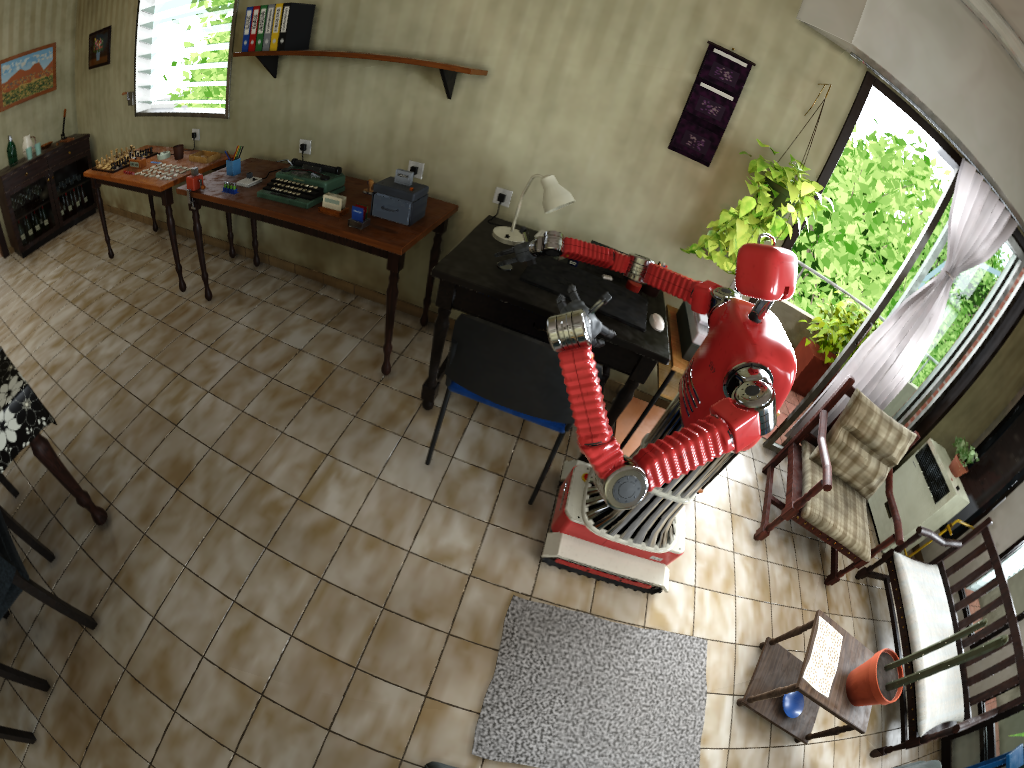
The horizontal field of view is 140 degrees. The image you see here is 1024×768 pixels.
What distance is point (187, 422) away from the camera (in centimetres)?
150.5

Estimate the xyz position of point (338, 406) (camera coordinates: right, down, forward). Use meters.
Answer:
(-0.807, 0.105, 1.830)

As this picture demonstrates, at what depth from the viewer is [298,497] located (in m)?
1.462

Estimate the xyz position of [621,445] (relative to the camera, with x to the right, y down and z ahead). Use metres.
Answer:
(0.497, 0.279, 1.841)

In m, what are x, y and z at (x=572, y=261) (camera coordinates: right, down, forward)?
(0.253, -0.512, 1.686)

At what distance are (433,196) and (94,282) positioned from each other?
2.631m

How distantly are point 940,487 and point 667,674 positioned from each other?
7.394 ft

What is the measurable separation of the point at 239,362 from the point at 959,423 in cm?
461.6

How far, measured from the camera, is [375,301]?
2.447 meters

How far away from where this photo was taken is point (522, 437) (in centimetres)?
199.2

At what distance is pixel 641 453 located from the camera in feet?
2.769

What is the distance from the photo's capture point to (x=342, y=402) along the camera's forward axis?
6.080 feet

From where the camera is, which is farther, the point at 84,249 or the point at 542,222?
the point at 84,249

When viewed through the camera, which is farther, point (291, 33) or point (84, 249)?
point (84, 249)

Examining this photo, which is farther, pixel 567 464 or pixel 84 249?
pixel 84 249

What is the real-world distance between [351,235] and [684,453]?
141.0 centimetres

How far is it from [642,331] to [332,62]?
1.998m

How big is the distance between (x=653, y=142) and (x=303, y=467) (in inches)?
79.44

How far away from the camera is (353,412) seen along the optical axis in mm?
1831

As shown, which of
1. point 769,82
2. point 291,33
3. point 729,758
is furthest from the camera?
point 291,33

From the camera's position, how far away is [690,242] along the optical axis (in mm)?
1758

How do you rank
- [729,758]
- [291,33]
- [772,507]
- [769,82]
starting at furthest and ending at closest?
[772,507] > [291,33] > [769,82] > [729,758]

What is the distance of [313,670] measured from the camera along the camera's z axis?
40.56 inches
